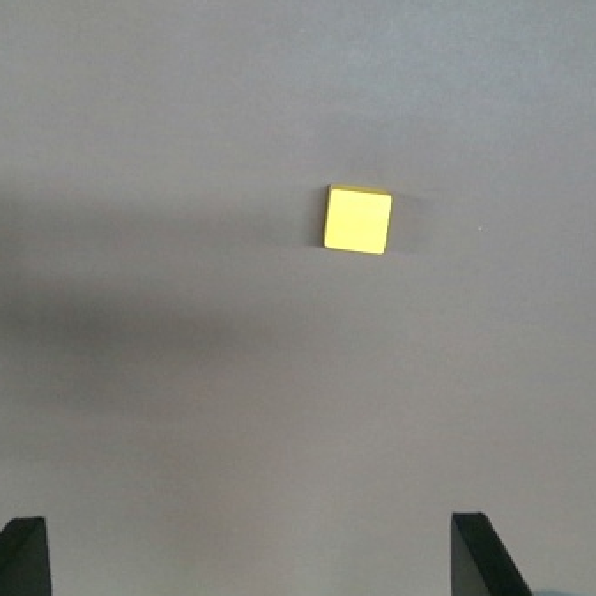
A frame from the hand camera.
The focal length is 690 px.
Need to know: does aligning with the yellow block require a leftward move of the jaws?
no
tcp to the yellow block along the approach axis, how far
A rough figure will do.
16 inches
Camera frame question: should the TCP go up or down to point at the yellow block?
up
